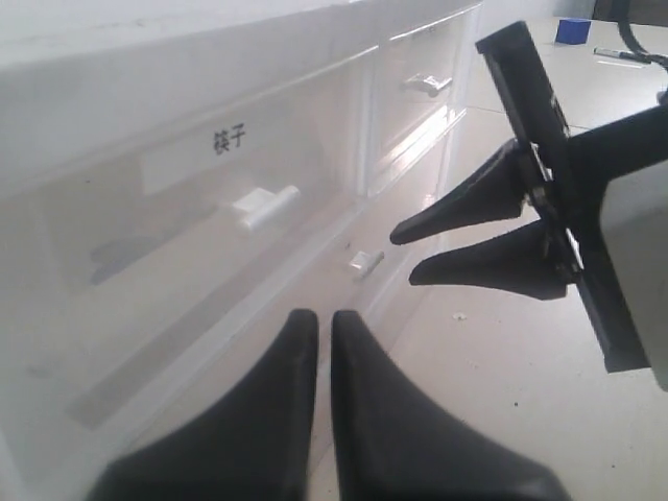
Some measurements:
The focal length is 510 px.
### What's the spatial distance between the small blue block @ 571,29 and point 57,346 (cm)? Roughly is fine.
It's about 153 centimeters.

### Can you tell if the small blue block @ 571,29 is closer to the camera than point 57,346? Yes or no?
no

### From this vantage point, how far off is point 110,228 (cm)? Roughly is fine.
8 centimeters from the camera.

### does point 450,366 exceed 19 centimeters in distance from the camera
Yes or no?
yes

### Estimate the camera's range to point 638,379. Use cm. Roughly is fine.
Somewhere near 34 centimeters.

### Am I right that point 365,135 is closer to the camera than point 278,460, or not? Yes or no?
no

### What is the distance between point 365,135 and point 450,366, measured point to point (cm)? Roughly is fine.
Straight line: 24 centimeters.

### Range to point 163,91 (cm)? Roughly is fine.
8 centimeters or so.

